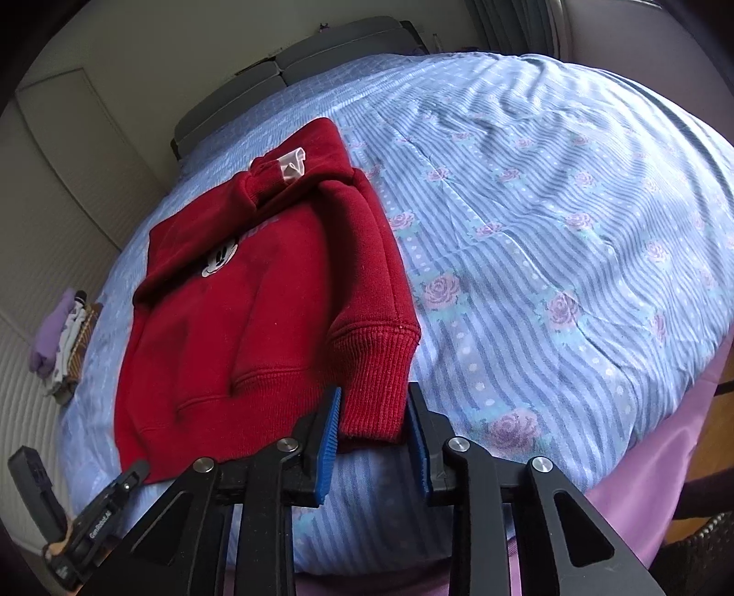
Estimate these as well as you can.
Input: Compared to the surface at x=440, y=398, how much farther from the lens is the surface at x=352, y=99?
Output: 14.3 inches
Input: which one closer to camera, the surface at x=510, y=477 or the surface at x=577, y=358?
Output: the surface at x=510, y=477
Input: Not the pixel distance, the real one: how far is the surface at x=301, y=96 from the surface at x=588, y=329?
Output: 58.2 inches
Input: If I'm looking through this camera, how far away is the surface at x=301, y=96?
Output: 40.6 inches
